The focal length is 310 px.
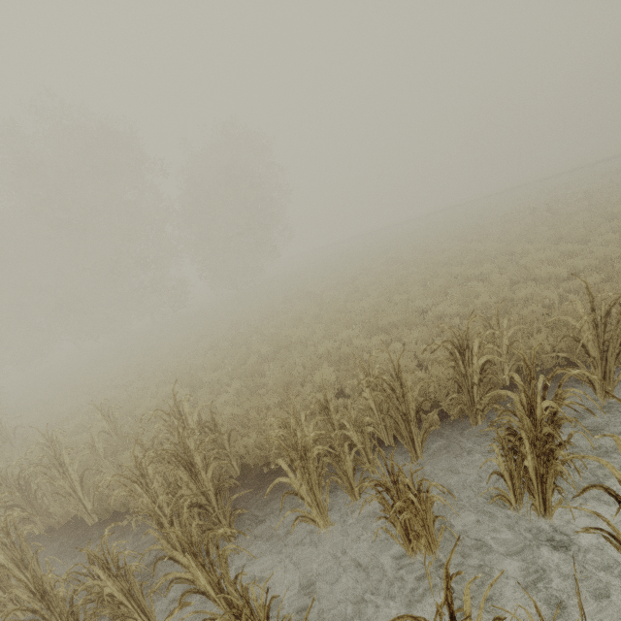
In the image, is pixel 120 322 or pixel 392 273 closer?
pixel 392 273

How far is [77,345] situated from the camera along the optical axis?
28.4 meters

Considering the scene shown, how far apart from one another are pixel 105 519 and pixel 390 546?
5.53 meters

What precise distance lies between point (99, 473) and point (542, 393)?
27.1 feet

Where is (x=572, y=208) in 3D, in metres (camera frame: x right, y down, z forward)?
(12.93, -5.04, 15.30)

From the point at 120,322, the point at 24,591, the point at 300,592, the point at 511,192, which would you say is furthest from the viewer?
the point at 511,192

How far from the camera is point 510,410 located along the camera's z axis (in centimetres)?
380

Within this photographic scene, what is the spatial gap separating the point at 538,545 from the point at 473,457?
50.2 inches

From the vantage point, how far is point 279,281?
27625 millimetres

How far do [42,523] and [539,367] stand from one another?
10.3 m

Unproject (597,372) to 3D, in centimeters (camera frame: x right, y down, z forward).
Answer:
(423, 91, 458)

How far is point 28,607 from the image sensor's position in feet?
10.6

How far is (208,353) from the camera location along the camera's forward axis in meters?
14.2

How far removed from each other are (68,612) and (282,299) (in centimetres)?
1689

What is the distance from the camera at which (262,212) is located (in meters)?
30.5

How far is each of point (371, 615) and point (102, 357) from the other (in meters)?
23.7

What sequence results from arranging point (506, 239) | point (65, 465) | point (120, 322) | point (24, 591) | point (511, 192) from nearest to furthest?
1. point (24, 591)
2. point (65, 465)
3. point (506, 239)
4. point (120, 322)
5. point (511, 192)

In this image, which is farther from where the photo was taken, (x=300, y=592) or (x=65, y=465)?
(x=65, y=465)

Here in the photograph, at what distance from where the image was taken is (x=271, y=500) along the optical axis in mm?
5082

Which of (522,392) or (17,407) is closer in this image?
(522,392)
